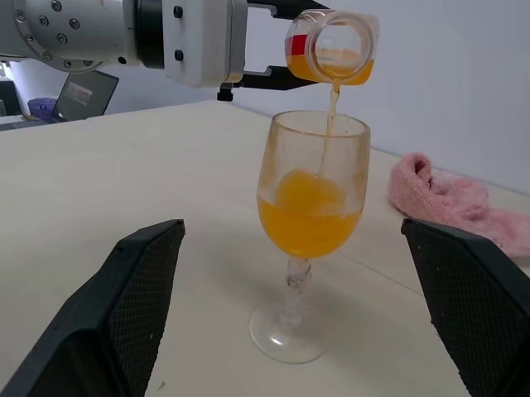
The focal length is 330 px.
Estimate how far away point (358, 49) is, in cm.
18.5
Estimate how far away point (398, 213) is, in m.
0.455
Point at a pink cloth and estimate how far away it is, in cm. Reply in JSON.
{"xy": [451, 200], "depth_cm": 40.8}
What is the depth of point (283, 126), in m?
0.184
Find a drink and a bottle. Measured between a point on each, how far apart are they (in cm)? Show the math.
Drink: pixel (308, 222), depth ~ 19.1 cm
Bottle: pixel (339, 40), depth ~ 18.3 cm
Offset in the image plane ~ 10.6 cm
Depth offset = 19.1 - 18.3 = 0.8 cm
Distance = sqrt(offset in the image plane**2 + depth offset**2) = sqrt(10.6**2 + 0.8**2) = 10.6 cm
